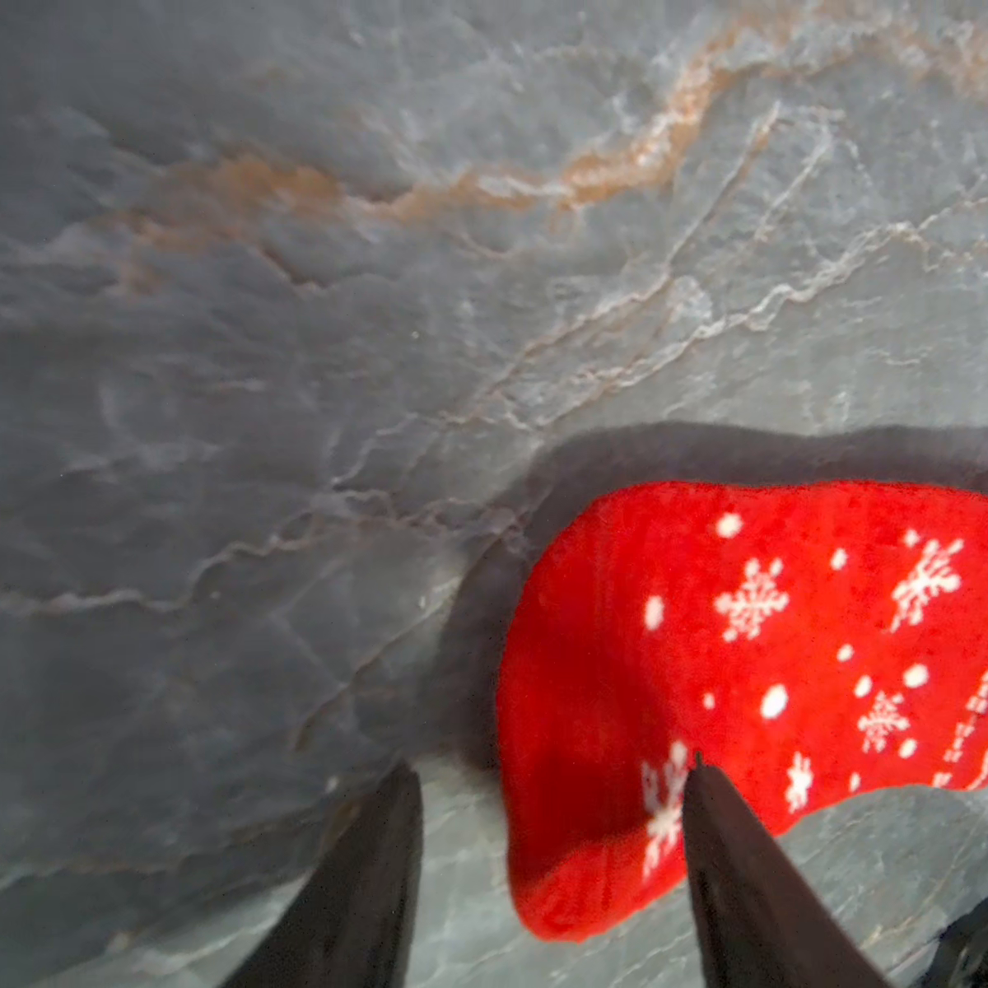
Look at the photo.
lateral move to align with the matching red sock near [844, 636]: 63 millimetres right
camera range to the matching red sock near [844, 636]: 116 millimetres
